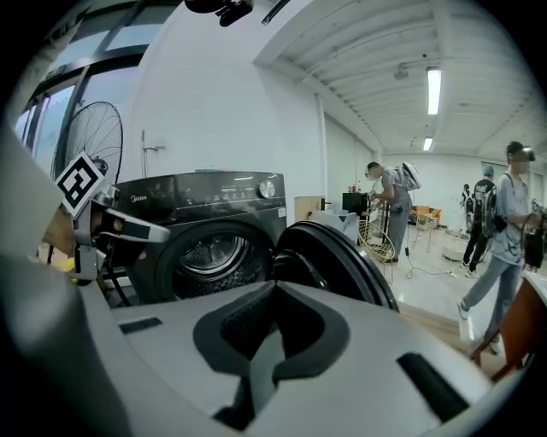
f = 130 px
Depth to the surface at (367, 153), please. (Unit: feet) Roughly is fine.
12

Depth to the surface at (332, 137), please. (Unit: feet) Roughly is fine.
7

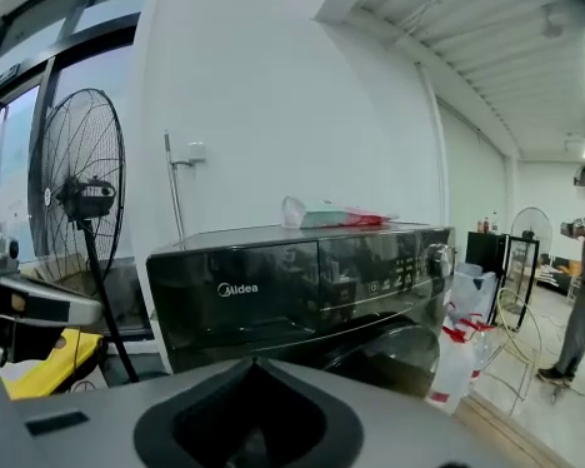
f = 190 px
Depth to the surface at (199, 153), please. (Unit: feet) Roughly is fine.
3

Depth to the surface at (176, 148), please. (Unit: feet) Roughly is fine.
3

